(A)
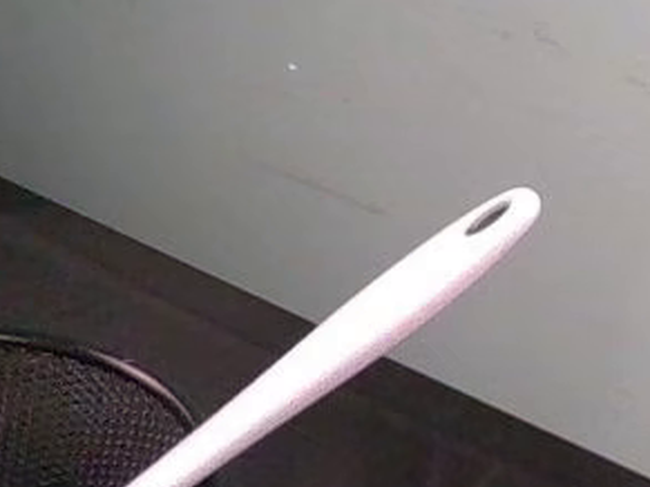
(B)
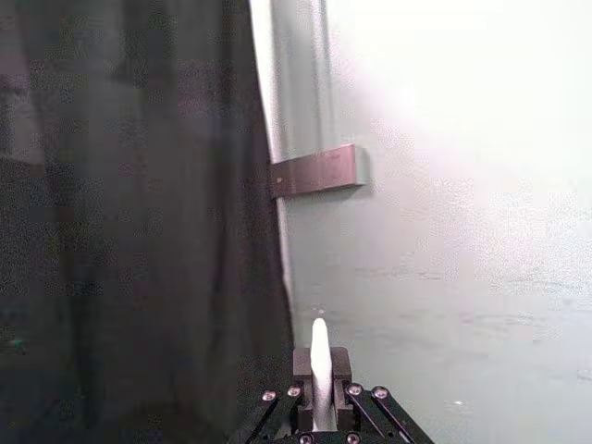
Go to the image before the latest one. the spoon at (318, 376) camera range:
18 cm
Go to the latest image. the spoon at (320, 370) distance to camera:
14 cm
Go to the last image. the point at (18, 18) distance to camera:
66 cm
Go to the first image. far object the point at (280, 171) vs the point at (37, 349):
the point at (280, 171)
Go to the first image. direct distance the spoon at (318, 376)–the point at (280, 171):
62 cm
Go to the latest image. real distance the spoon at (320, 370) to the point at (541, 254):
57 cm
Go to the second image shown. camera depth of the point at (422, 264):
70 cm
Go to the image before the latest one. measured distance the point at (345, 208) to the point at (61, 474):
56 cm
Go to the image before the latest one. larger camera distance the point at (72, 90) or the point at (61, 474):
the point at (72, 90)
